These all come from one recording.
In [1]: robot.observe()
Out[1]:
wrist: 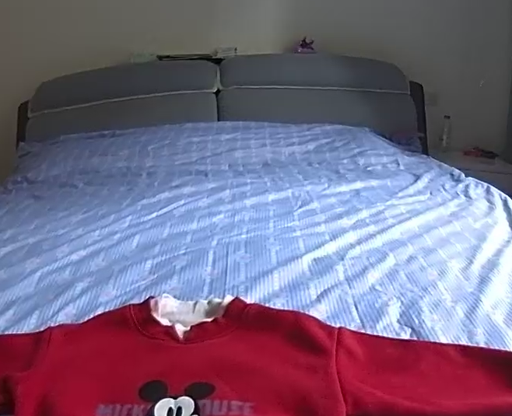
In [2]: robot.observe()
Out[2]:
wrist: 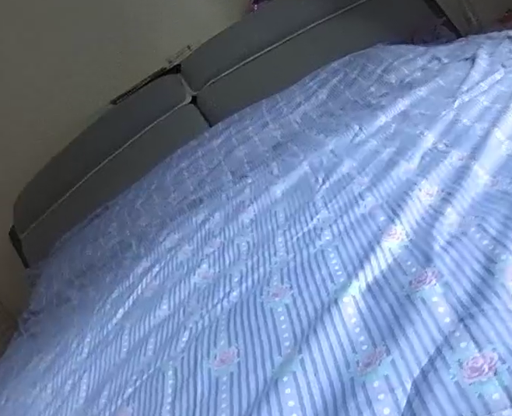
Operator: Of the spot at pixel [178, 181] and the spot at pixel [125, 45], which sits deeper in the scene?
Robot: spot at pixel [125, 45]
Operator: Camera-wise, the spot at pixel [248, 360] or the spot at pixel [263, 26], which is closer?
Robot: spot at pixel [248, 360]
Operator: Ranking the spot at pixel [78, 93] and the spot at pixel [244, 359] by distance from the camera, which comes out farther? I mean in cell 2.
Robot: spot at pixel [78, 93]
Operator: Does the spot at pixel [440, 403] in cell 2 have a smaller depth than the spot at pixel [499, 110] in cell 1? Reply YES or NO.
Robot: YES
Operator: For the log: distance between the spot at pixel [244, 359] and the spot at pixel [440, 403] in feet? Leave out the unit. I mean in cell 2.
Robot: 0.5
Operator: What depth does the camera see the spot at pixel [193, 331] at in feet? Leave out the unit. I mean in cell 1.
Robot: 1.9
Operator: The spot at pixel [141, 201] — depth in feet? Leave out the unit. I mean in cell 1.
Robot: 3.8
